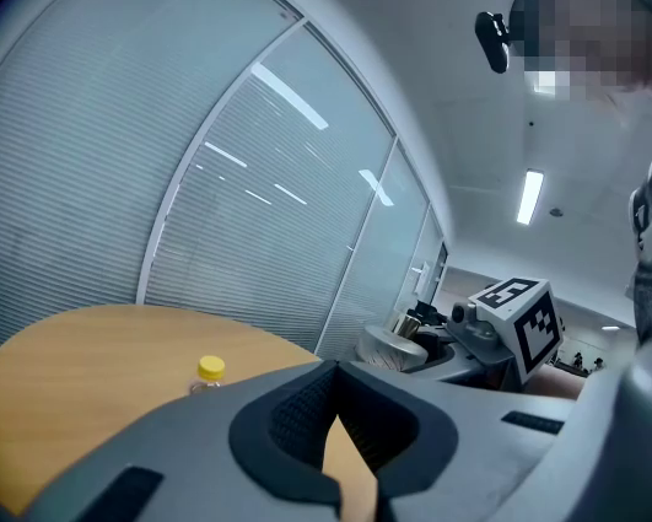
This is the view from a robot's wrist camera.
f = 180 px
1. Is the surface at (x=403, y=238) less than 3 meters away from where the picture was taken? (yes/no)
yes
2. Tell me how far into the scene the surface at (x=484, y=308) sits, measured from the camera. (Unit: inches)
5.6 inches
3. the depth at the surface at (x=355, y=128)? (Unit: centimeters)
108.3 centimeters
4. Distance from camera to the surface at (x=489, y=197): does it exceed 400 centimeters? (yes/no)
no
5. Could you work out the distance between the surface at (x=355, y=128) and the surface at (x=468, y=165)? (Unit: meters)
2.424 meters
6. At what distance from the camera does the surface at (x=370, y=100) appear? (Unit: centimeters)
109.2 centimeters
